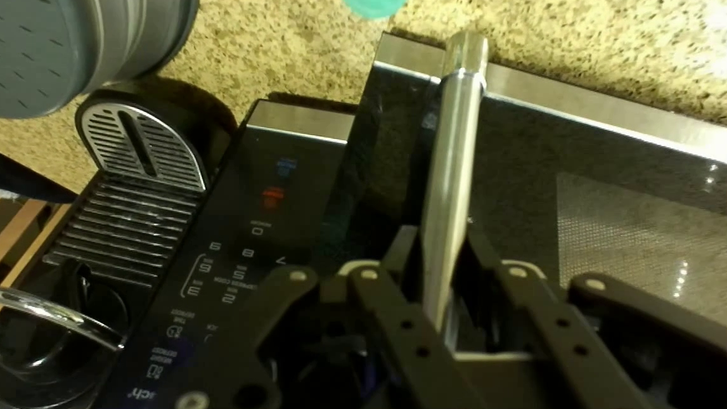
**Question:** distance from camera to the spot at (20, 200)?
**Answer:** 0.865 meters

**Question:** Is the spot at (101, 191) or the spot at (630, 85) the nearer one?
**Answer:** the spot at (630, 85)

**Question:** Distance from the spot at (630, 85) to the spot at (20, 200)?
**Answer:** 0.997 meters

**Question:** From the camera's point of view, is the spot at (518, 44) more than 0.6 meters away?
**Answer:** no

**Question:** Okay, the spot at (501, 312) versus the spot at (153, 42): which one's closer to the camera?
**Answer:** the spot at (501, 312)

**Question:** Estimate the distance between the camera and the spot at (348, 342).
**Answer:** 0.119 meters

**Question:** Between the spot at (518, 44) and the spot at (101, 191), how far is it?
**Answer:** 0.318 meters

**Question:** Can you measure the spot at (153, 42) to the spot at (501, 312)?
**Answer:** 0.273 meters

